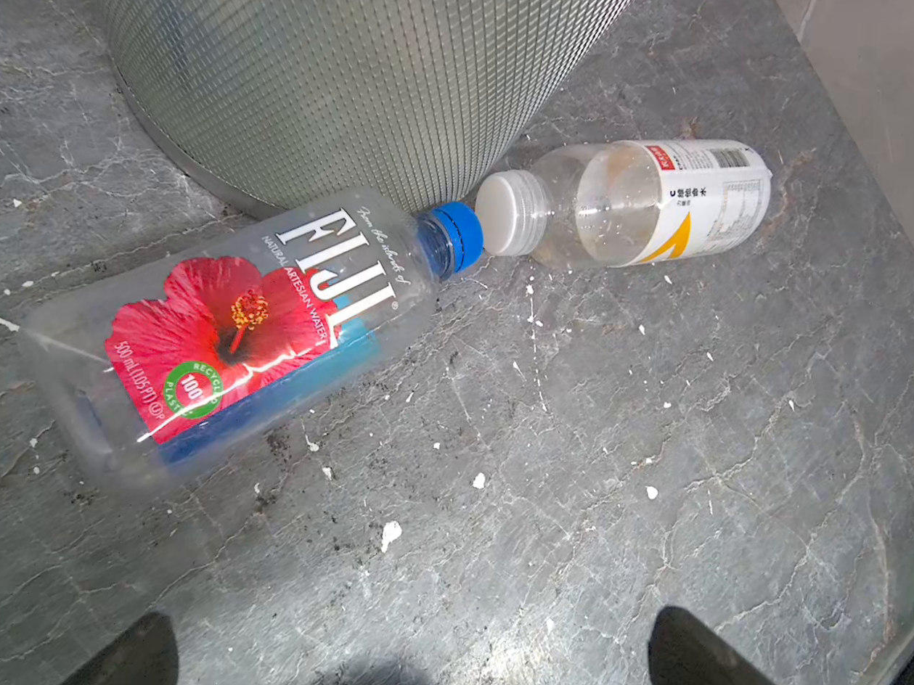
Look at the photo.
(1) If a grayscale depth render shows close things white and distant things black, which would be blacker, the Fiji bottle at pixel <181, 354> or the white cap at pixel <510, 202>?
Solution: the white cap
(2) If the picture stays fixed, which way must the frame move to put the Fiji bottle at pixel <181, 354> in the centre, left or right?
Solution: left
(3) Dragging both straight at the camera, does the Fiji bottle at pixel <181, 354> reach it before the white cap at pixel <510, 202>?
Solution: yes
(4) Scanning sideways across the image, starting from which edge, left or right, would the Fiji bottle at pixel <181, 354> turn up sooner?
Solution: left
